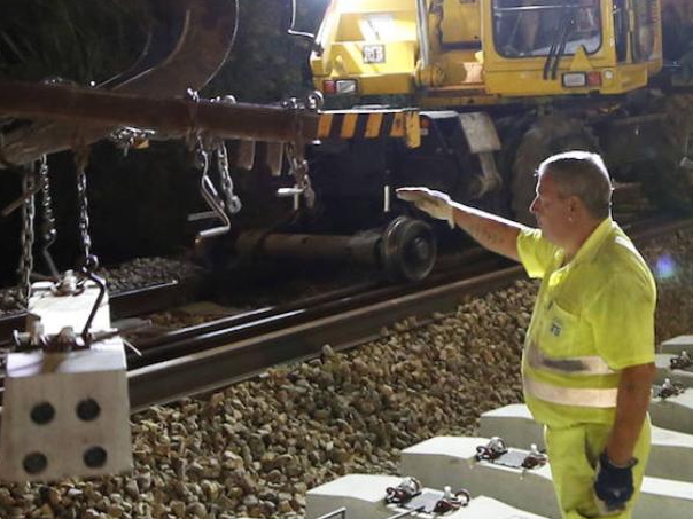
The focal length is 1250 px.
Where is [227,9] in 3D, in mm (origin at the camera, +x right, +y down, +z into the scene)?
(-262, -553, 2731)

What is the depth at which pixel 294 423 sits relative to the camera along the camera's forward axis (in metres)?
6.47

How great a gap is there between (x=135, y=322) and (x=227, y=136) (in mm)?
6250

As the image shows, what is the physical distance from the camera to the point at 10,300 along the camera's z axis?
981 centimetres

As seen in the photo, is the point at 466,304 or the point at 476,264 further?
the point at 476,264

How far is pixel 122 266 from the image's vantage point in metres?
11.4

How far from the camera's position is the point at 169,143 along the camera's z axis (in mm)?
12686

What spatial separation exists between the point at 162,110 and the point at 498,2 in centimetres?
898

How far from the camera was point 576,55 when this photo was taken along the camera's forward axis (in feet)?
36.7

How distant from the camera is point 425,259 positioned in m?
9.95

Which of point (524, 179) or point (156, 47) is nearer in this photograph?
point (156, 47)

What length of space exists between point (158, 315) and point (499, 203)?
3771mm

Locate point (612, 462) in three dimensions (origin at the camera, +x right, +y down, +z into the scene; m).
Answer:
(0.75, 0.57, 3.56)

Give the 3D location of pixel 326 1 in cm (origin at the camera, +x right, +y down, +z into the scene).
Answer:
(-24, -314, 1505)

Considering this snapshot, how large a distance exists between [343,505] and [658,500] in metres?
1.27

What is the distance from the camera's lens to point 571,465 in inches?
147

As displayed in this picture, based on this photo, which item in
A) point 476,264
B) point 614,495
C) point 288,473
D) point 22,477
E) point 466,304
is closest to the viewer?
point 22,477

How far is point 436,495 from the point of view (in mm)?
5060

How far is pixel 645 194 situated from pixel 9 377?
40.1ft

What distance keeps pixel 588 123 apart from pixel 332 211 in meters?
3.12

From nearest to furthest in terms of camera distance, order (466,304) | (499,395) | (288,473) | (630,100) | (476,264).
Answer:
(288,473) < (499,395) < (466,304) < (476,264) < (630,100)

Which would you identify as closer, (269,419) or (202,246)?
(269,419)

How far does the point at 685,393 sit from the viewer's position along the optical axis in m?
6.66
